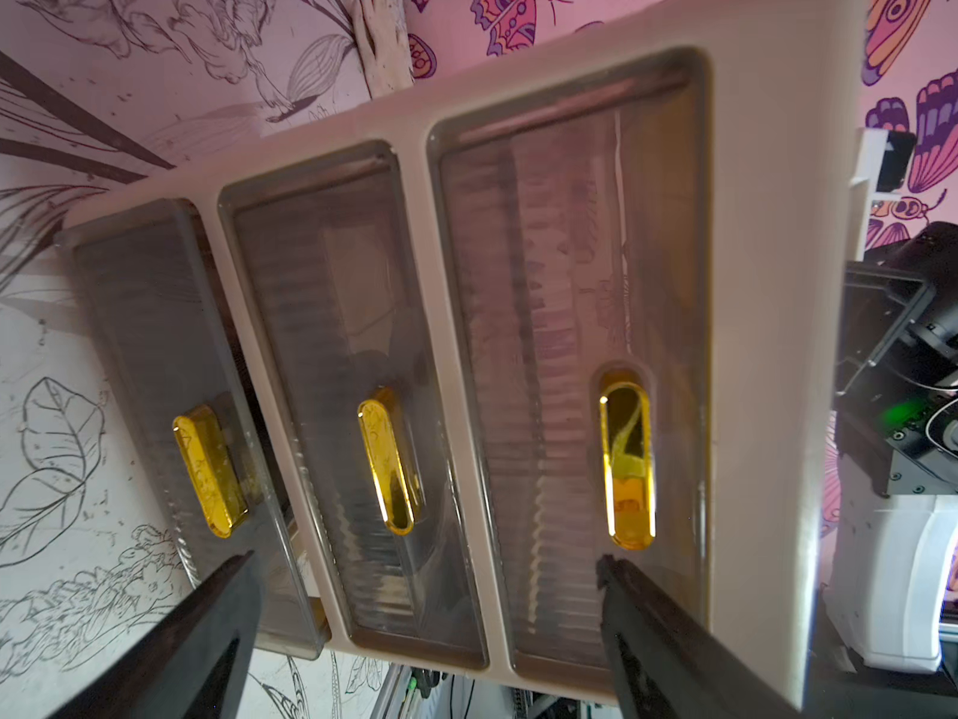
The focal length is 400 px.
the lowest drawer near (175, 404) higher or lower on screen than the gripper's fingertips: higher
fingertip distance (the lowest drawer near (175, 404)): 12.8 cm
